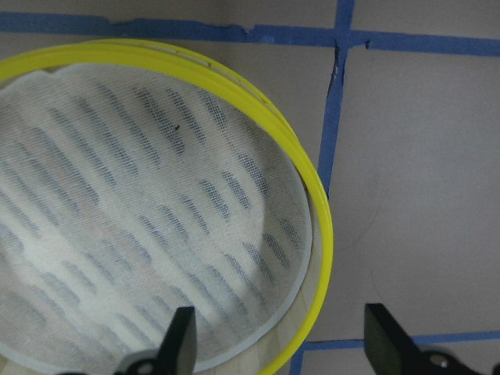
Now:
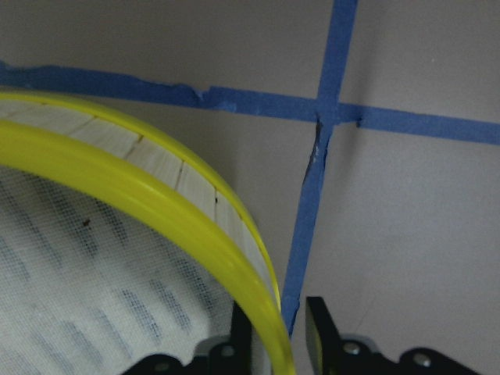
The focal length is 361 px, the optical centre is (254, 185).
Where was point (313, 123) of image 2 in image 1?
[332, 48]
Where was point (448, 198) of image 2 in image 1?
[441, 102]
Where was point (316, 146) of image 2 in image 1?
[336, 66]
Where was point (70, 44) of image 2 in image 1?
[153, 0]
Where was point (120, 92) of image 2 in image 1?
[189, 34]
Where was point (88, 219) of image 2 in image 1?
[179, 125]
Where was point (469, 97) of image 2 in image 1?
[452, 18]
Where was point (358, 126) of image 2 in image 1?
[367, 47]
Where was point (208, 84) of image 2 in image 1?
[253, 23]
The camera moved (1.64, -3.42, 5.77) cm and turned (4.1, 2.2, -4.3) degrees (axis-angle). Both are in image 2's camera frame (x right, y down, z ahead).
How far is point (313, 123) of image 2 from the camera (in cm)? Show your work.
In image 1: (332, 48)
Lens distortion: small
With the camera's turn undone = (332, 48) rotated by (-4.1, -2.2, 4.3) degrees = (325, 83)
Disparity in y = 83 − 123 = -40 px
Pixels from centre = 83 − 185 = -102 px
Depth = (focal length × move down − pixels from centre × move ahead) ÷ disparity = (361 × (-3.42) − (-102) × 5.77) ÷ (-40) = (-1234.62 − (-588.54)) ÷ (-40) = -646.08 ÷ (-40) = 16.2 cm
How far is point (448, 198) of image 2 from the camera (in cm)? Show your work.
In image 1: (441, 102)
Lens distortion: small
With the camera's turn undone = (441, 102) rotated by (-4.1, -2.2, 4.3) degrees = (426, 143)
Disparity in y = 143 − 198 = -55 px
Pixels from centre = 143 − 185 = -42 px
Depth = (focal length × move down − pixels from centre × move ahead) ÷ disparity = (361 × (-3.42) − (-42) × 5.77) ÷ (-55) = (-1234.62 − (-242.34)) ÷ (-55) = -992.28 ÷ (-55) = 18.0 cm
